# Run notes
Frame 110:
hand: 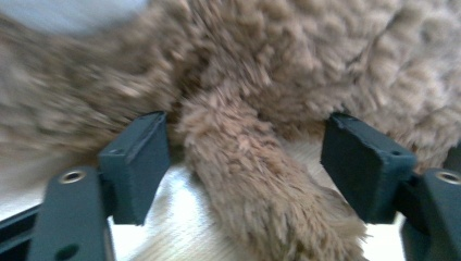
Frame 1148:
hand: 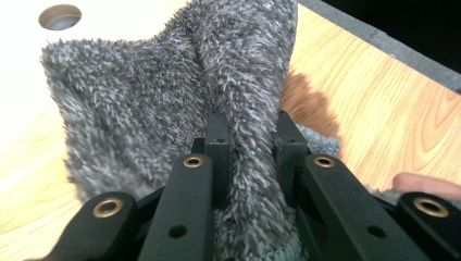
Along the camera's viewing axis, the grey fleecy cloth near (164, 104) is 160 millimeters out.
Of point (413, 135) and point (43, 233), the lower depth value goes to point (43, 233).
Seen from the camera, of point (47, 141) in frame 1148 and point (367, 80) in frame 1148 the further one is point (367, 80) in frame 1148.
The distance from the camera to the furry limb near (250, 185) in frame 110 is 82 millimeters.
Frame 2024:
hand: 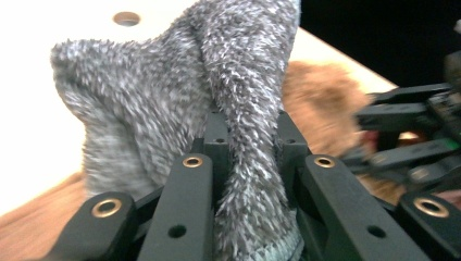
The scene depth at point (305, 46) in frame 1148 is 298 millimeters.
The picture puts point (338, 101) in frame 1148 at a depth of 261 millimeters.
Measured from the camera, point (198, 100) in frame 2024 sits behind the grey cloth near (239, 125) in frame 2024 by 27 millimeters.
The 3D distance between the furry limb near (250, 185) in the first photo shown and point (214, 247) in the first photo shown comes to 53 millimeters.
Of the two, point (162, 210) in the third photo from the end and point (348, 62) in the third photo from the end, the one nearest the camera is point (348, 62) in the third photo from the end.
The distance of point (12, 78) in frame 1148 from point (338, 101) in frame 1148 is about 341 millimeters.
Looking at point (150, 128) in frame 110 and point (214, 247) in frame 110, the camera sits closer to point (150, 128) in frame 110.
